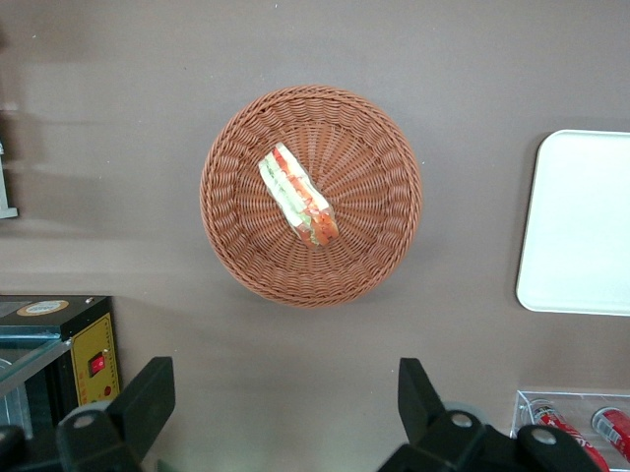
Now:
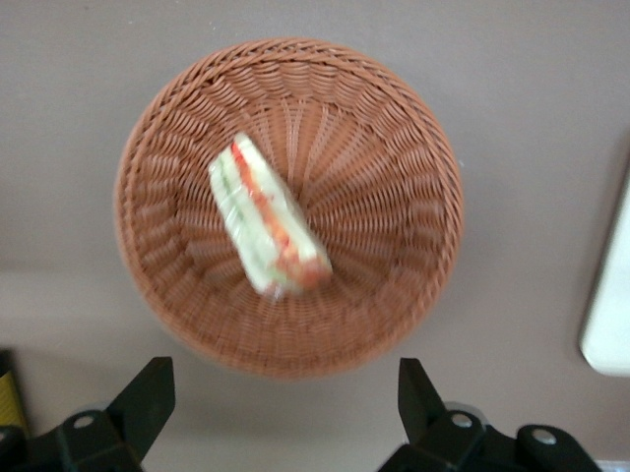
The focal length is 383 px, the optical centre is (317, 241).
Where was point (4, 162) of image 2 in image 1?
[124, 164]
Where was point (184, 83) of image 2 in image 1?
[248, 111]
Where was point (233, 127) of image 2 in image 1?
[274, 139]
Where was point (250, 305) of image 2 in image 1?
[282, 260]
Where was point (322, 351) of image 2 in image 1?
[331, 289]
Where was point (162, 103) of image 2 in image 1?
[234, 123]
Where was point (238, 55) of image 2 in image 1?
[281, 95]
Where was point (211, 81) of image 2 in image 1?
[263, 110]
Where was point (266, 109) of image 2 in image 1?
[295, 128]
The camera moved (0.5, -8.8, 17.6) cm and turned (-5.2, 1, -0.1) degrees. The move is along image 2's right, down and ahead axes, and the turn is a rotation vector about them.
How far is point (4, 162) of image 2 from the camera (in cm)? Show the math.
In image 1: (124, 164)
Lens distortion: small
Without the rotation = (124, 164) rotated by (5.2, -1, 0.1) degrees = (111, 126)
Shift in x = 111 - 4 = 107 px
Pixels from centre = 111 - 317 = -206 px
Depth = (focal length · move right - pixels from centre · move ahead) / shift = (383 · 0.5 - (-206) · 17.6) / 107 = (191.5 - (-3625.6)) / 107 = 3817.1 / 107 = 35.7 cm
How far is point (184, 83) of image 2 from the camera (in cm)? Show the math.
In image 1: (248, 111)
Lens distortion: small
Without the rotation = (248, 111) rotated by (5.2, -1, 0.1) degrees = (239, 70)
Shift in x = 239 - 184 = 55 px
Pixels from centre = 239 - 317 = -78 px
Depth = (focal length · move right - pixels from centre · move ahead) / shift = (383 · 0.5 - (-78) · 17.6) / 55 = (191.5 - (-1372.8)) / 55 = 1564.3 / 55 = 28.4 cm
